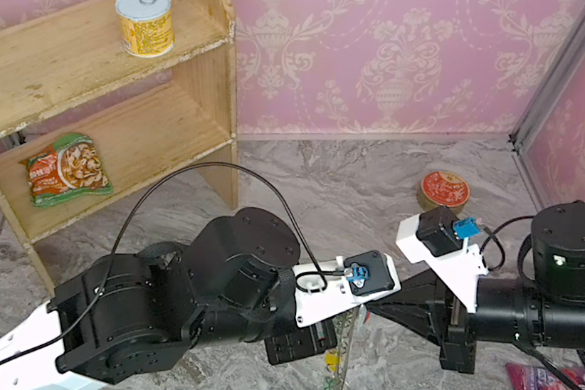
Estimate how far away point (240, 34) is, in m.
1.061
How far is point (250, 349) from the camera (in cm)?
91.0
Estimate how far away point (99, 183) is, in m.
0.869
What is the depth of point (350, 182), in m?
1.149
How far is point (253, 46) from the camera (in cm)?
108.4
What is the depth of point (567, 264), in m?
0.390
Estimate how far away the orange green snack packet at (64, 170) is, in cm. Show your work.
Actual size ≈ 12.4 cm
Opposite edges: (27, 181), (102, 160)
Size in the image = √((102 - 27)² + (181 - 160)²) = 78 px
Focal length ≈ 530 px
Distance from the camera = focal length · actual size / size in the image = 530 · 12.4 / 78 = 84.3 cm
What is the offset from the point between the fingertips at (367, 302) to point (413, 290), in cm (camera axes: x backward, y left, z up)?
4.3, -3.2, 2.1
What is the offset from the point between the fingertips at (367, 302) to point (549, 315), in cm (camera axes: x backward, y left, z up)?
10.5, -12.4, 1.2
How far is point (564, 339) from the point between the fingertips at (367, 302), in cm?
17.2
